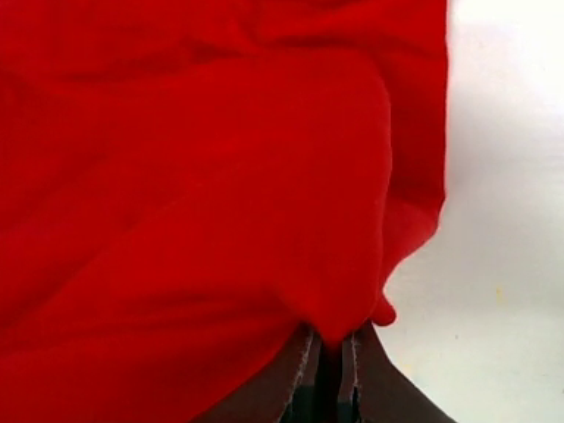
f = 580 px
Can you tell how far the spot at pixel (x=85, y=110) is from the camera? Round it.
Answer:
About 30 centimeters.
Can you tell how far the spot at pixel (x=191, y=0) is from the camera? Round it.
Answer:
About 30 centimeters.
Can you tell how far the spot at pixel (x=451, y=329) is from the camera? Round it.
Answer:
About 30 centimeters.
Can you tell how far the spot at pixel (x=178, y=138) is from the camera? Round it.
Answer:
About 29 centimeters.
